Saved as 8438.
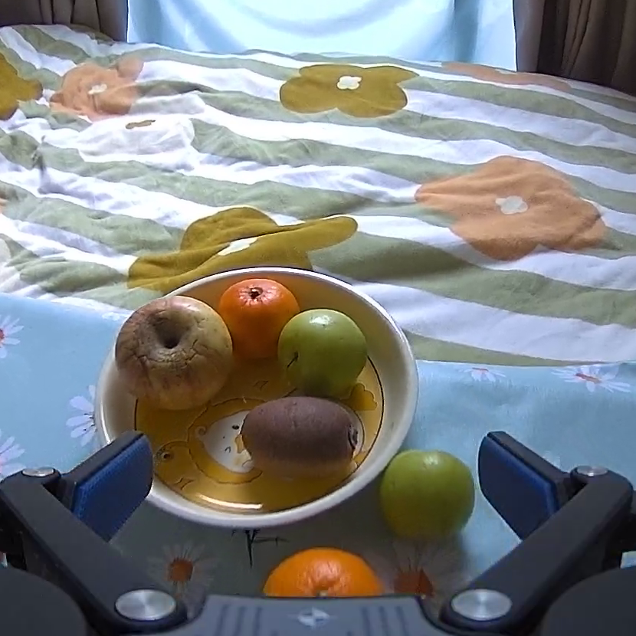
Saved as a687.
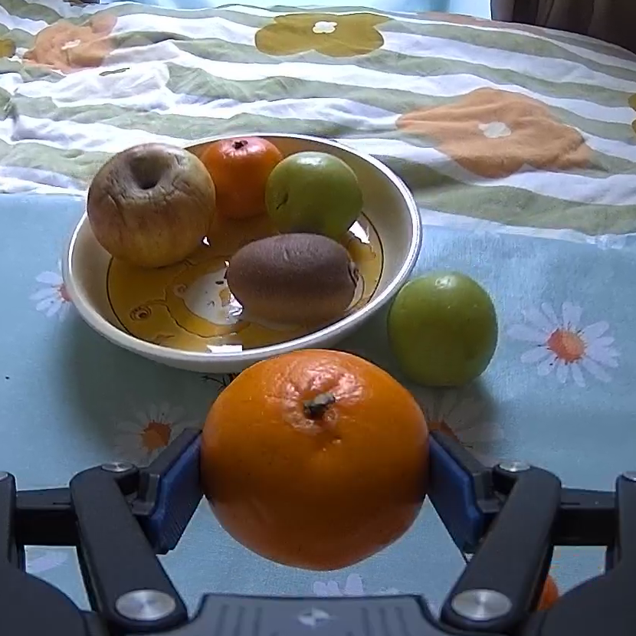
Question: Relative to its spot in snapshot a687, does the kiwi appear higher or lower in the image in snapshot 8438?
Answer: lower

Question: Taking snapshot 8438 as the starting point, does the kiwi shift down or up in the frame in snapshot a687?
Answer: up

